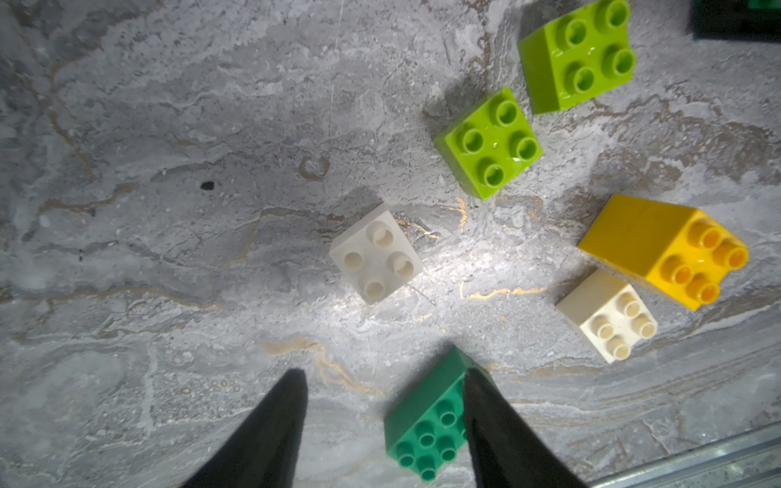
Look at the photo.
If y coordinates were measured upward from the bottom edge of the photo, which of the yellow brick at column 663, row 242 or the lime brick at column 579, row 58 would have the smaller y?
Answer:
the yellow brick
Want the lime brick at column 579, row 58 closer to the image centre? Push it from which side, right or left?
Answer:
right
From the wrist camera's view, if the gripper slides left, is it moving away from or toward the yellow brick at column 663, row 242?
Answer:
away from
